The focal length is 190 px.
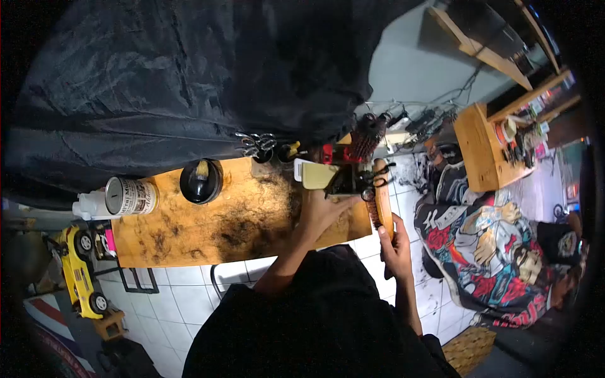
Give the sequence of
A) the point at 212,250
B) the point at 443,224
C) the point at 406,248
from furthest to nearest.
1. the point at 443,224
2. the point at 212,250
3. the point at 406,248

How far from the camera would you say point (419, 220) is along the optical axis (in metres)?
1.257

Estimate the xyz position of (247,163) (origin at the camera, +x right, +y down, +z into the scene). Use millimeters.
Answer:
(-116, -67, 422)

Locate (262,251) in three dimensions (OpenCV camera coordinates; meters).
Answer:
(-0.082, 0.129, 0.417)

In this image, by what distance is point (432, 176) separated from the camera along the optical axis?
112.2 centimetres

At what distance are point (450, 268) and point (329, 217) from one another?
116.6 cm

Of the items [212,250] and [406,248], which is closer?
[406,248]

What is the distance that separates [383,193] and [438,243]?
103.4 cm

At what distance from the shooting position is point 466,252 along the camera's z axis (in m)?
0.714

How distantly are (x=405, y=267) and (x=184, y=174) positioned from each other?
50.7cm

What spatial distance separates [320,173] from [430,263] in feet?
5.084

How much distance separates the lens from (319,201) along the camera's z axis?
0.329 m

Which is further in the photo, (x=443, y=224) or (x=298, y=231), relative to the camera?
(x=443, y=224)

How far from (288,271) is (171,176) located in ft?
1.214

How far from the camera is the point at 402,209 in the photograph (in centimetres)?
130.8

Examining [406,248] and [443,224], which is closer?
[406,248]

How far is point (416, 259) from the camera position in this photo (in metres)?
1.258

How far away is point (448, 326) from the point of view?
1214 millimetres

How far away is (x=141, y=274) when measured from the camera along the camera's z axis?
122.0 centimetres

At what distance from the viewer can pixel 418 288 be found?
1.229 m

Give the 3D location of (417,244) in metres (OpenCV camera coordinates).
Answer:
(0.925, 0.398, 1.273)

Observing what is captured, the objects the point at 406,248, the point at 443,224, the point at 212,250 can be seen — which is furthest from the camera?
the point at 443,224

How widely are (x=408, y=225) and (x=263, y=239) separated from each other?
127.6 centimetres
